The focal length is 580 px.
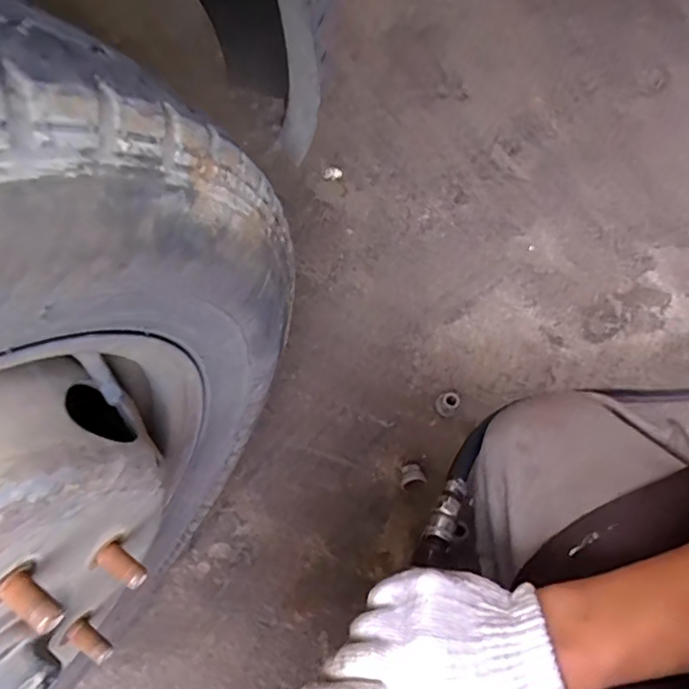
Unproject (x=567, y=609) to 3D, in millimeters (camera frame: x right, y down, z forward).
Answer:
(130, 154, 339)

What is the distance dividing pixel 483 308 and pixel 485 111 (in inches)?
15.41

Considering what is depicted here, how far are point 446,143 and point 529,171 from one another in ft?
0.480

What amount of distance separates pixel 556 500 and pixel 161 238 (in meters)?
0.328

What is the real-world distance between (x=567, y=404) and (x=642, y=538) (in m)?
0.107

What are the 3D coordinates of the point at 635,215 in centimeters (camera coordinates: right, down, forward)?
(46.6, -20.7, 93.7)

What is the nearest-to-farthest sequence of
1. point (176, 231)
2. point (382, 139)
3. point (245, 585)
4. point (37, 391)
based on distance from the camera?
point (176, 231), point (37, 391), point (245, 585), point (382, 139)

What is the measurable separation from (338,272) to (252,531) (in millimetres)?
381

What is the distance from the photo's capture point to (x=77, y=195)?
0.187m

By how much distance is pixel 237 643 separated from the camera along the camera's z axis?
0.631m

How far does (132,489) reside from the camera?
0.326m

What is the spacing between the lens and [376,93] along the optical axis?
3.308 feet

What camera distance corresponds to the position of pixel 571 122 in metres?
1.031

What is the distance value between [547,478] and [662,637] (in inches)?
4.89

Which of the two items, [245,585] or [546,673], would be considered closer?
[546,673]

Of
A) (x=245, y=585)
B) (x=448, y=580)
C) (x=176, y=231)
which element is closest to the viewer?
(x=176, y=231)

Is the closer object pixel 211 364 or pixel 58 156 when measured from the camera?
pixel 58 156

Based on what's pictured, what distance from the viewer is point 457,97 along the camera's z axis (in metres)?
1.036

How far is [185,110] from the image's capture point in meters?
0.238

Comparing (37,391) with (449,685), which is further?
(449,685)

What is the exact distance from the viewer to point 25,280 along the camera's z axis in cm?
18.2

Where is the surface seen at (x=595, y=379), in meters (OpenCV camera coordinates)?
(0.347, 0.048, 0.810)

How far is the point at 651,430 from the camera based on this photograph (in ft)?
1.474
